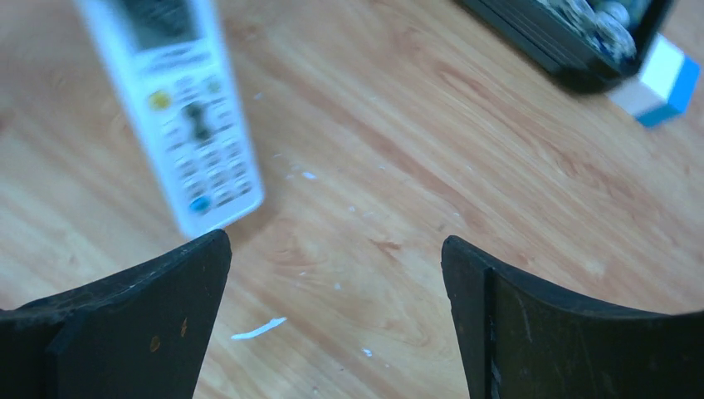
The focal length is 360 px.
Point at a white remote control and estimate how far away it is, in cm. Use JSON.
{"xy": [157, 36], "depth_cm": 14.5}
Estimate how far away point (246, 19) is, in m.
0.275
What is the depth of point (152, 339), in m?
0.090
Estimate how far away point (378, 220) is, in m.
0.257
